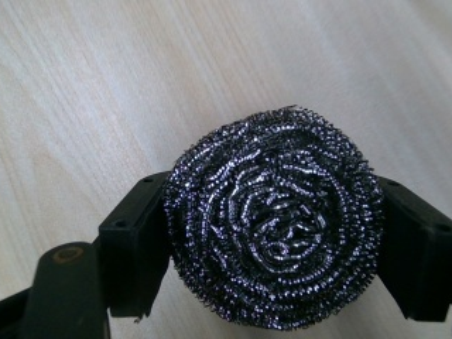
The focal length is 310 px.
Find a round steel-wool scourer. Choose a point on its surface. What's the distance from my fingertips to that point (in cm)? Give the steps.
Where the fingertips would meet: at (259, 187), depth: about 11.2 cm
Round steel-wool scourer: at (271, 194), depth: about 7.2 cm
Ahead = object depth - fingertip depth = 7.2 - 11.2 = -4.0 cm
Right of the fingertips: about 0.0 cm
Down from the fingertips: about -0.1 cm
Distance = sqrt(ahead^2 + right^2 + down^2) = sqrt((-4.0)^2 + 0.0^2 + (-0.1)^2) = 4.0 cm
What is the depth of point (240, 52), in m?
0.115
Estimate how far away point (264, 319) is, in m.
0.075
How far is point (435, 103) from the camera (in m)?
0.111
